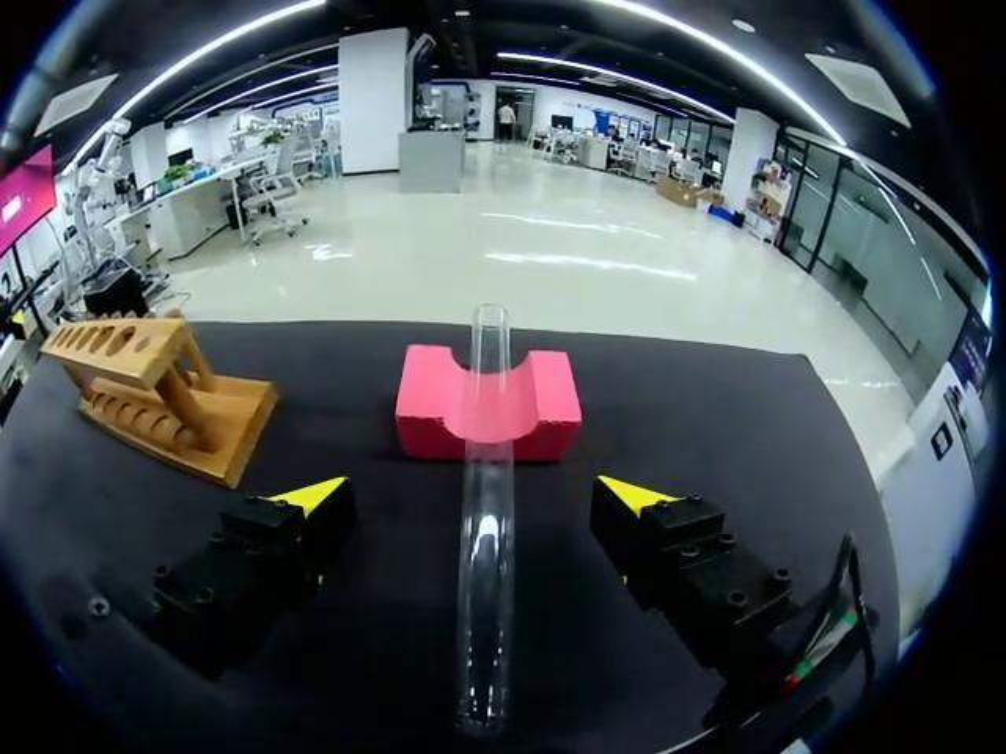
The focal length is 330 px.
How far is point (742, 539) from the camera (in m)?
0.123
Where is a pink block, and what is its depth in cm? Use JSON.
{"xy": [536, 415], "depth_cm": 14.0}
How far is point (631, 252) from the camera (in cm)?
248.2
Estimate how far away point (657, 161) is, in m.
4.597
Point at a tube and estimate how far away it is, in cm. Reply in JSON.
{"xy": [483, 581], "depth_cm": 10.5}
